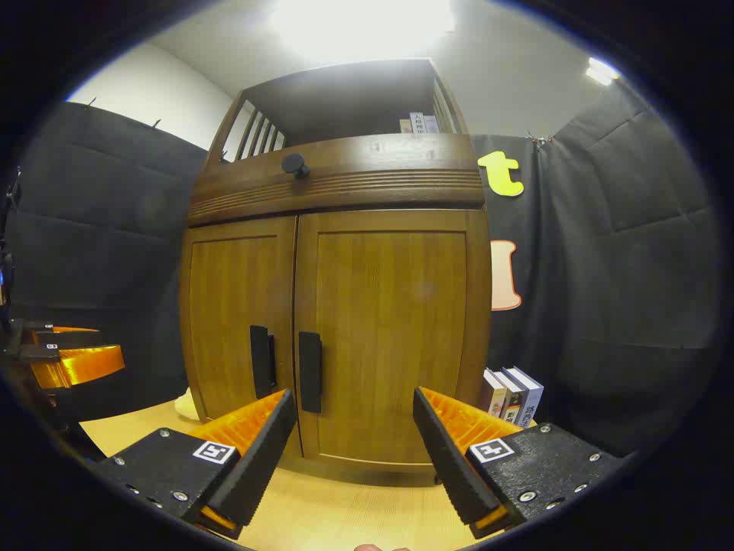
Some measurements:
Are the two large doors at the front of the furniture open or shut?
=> Both doors are shut.
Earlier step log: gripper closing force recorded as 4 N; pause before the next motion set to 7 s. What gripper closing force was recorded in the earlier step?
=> 4 N
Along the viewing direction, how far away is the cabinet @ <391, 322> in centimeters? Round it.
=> 31 cm
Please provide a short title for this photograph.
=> Gripper Facing a Wooden Cabinet
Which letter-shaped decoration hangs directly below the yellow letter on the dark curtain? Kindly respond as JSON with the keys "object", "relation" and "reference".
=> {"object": "pale pink letter-shaped decoration", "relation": "below", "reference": "yellow letter-shaped decoration"}
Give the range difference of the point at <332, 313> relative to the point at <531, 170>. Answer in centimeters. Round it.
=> -46 cm
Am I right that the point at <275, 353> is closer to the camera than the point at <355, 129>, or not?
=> Yes
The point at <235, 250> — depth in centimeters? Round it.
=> 37 cm
